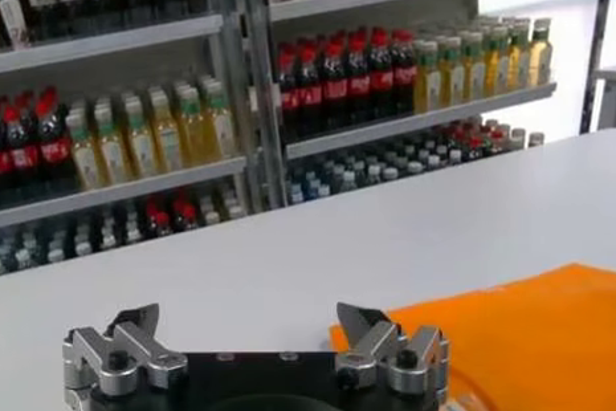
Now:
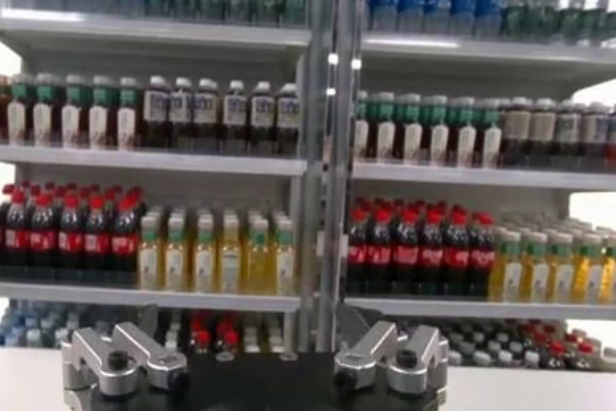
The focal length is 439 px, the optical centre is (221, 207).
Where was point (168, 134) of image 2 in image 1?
[65, 18]
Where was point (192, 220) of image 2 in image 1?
[119, 107]
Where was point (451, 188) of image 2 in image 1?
[367, 11]
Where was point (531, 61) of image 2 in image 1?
out of view
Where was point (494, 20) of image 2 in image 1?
out of view
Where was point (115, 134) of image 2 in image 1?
[5, 32]
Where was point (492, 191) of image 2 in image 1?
[406, 5]
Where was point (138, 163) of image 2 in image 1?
[42, 60]
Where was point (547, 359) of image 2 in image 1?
[468, 153]
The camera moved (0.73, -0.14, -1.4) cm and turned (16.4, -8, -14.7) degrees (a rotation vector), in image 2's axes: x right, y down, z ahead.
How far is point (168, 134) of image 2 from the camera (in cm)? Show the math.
Match in image 1: (65, 18)
Lens distortion: small
Corrected for the turn = (65, 18) rotated by (-16.4, 8, 14.7) degrees = (172, 135)
Disparity in x = 172 − 168 = 4 px, too small to triangulate
Depth by eye ≈ 117.3 cm
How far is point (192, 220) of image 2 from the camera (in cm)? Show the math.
Match in image 1: (119, 107)
Lens distortion: small
Corrected for the turn = (119, 107) rotated by (-16.4, 8, 14.7) degrees = (195, 220)
Disparity in x = 195 − 192 = 3 px, too small to triangulate
Depth by eye ≈ 124.8 cm
